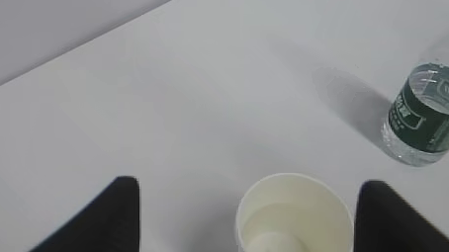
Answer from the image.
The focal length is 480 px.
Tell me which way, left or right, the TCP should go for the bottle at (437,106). From what I can see, right.
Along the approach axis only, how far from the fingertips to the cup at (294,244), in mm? About 199 mm, forward only.
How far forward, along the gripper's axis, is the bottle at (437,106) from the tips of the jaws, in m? Around 0.263 m to go.
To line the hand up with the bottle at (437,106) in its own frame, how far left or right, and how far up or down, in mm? Go 154 mm right and 100 mm down.
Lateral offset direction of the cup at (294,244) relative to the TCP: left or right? Right, that's it.
